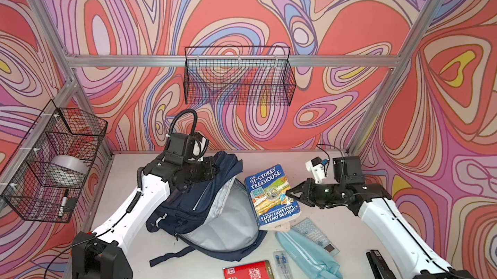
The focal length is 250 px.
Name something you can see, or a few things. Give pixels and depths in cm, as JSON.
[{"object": "grey calculator", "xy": [306, 226], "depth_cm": 96.6}]
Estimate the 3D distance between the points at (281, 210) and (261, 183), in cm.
12.6
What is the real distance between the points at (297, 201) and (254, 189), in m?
0.152
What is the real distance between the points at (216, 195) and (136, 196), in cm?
29.4
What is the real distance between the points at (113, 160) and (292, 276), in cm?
92.6
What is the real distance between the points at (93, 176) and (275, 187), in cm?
80.7
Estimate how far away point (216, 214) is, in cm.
77.0
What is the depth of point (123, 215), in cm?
48.6
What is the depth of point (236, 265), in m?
0.877
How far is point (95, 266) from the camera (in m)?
0.472
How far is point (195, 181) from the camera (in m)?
0.762
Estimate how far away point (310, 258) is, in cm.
87.3
